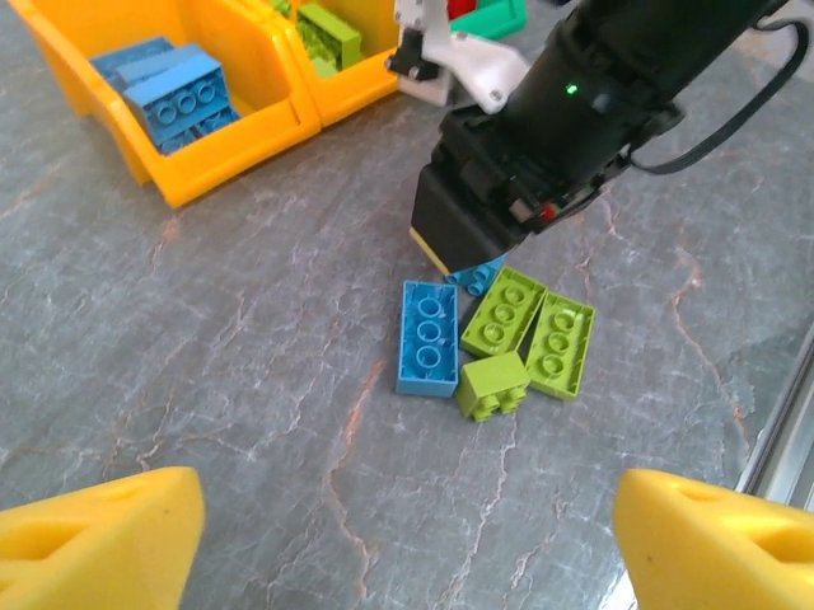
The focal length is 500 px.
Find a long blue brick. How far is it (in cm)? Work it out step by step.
Pixel: (429, 336)
Opposite edges: (426, 396), (433, 283)
Size in pixels = √((433 - 426)² + (396 - 283)²) = 113 px
True size ≈ 6.8 cm
Distance = focal length × true size / size in pixels = 500 × 6.8 / 113 = 30.1 cm
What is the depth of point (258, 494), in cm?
24.7
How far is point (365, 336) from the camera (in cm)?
30.1
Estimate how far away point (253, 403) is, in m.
0.272
